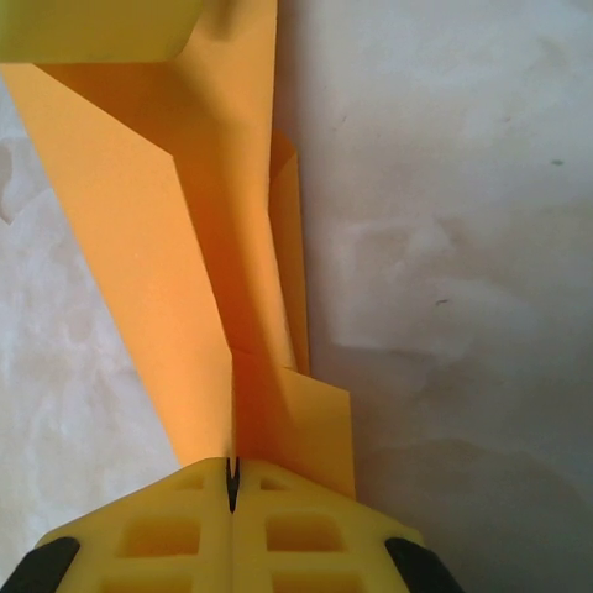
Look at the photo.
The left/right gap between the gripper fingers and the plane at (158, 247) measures 1.6 cm left.
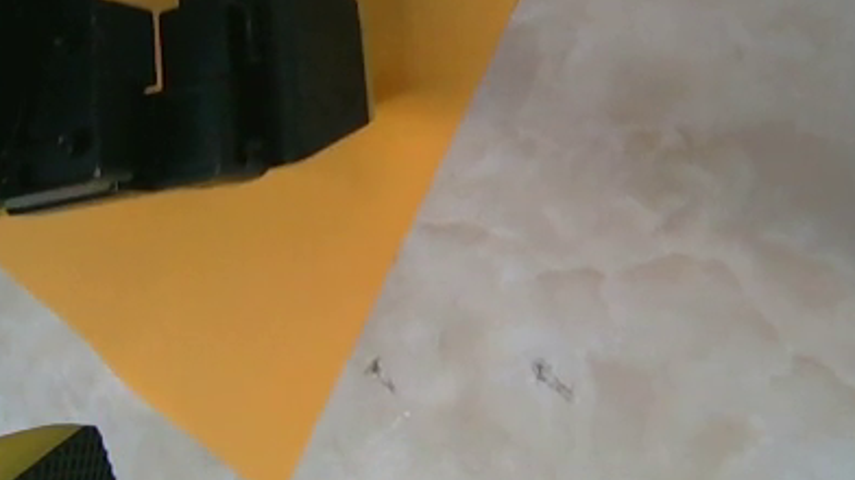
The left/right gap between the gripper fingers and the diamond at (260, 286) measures 8.4 cm left.
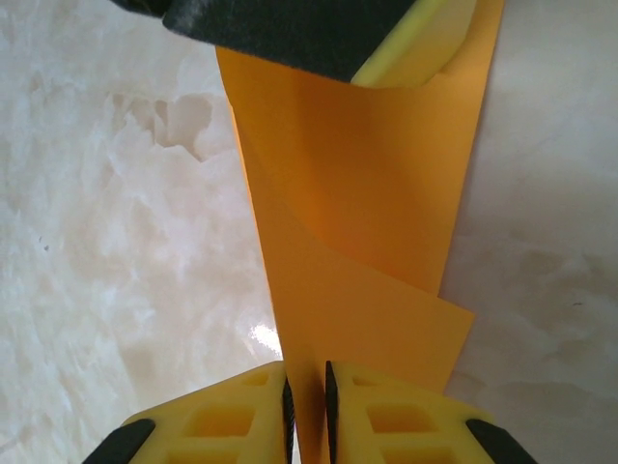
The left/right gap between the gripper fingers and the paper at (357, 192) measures 1.6 cm right.
